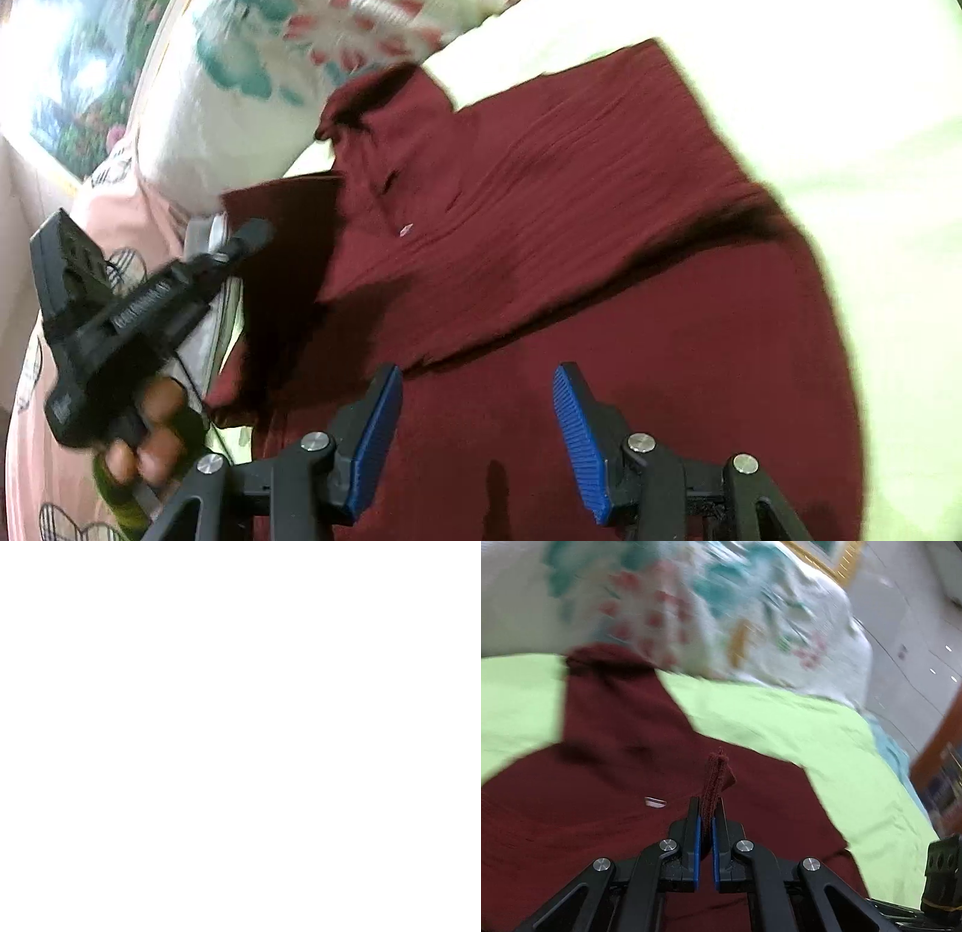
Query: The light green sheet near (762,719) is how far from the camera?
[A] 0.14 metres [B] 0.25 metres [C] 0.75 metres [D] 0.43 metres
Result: [D] 0.43 metres
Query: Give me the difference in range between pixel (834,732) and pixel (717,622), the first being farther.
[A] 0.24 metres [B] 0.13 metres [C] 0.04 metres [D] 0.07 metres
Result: [B] 0.13 metres
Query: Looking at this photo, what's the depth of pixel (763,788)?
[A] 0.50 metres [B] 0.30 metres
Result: [B] 0.30 metres
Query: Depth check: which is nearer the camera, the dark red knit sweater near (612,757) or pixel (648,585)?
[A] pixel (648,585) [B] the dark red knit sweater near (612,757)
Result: [B] the dark red knit sweater near (612,757)
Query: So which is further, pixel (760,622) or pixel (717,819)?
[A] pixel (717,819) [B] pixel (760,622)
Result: [B] pixel (760,622)
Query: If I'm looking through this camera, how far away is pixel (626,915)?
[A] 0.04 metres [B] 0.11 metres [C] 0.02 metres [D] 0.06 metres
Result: [A] 0.04 metres
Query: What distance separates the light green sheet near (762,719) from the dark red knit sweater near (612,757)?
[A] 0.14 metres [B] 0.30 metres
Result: [B] 0.30 metres
